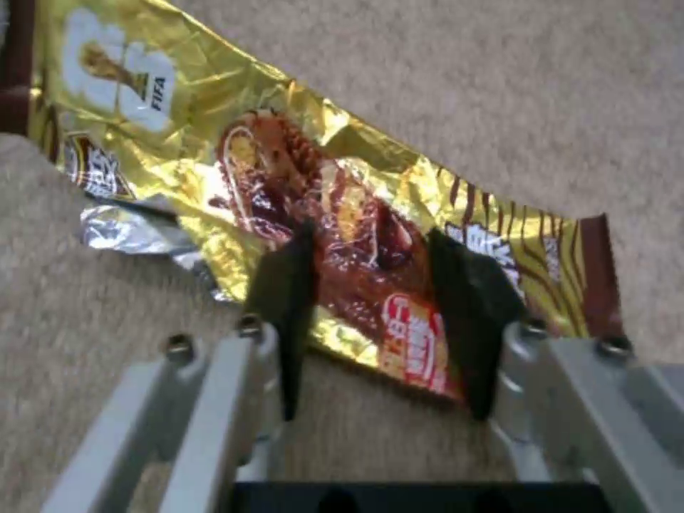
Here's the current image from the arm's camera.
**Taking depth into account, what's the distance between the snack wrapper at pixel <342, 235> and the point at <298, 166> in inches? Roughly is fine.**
1

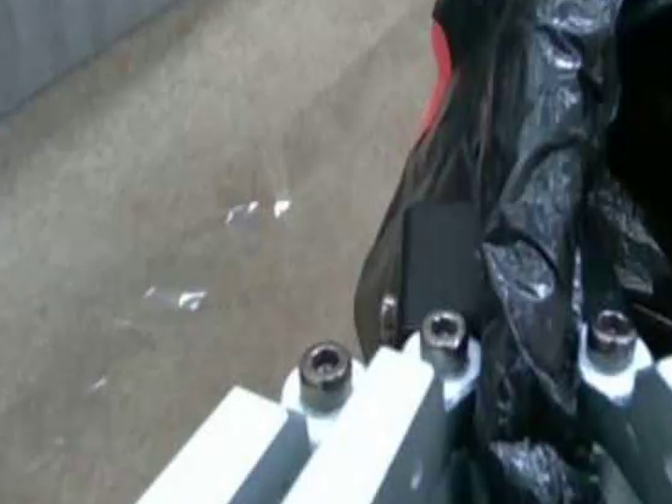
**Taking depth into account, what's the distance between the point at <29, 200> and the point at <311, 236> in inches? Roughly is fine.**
8

